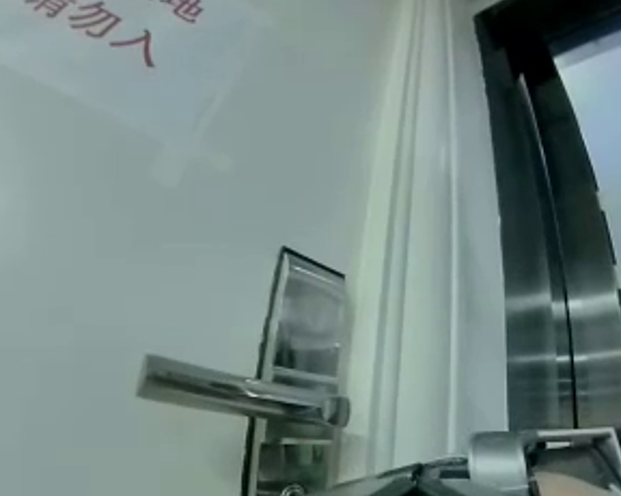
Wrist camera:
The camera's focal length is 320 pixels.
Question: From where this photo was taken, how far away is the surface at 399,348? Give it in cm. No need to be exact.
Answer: 28 cm

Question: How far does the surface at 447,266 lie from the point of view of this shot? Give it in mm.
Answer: 349 mm

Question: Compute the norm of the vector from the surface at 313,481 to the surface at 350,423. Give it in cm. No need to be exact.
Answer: 6 cm

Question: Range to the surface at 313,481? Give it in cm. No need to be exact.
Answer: 21 cm

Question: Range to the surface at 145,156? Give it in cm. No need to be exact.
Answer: 24 cm

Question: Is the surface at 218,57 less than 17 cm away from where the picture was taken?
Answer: no

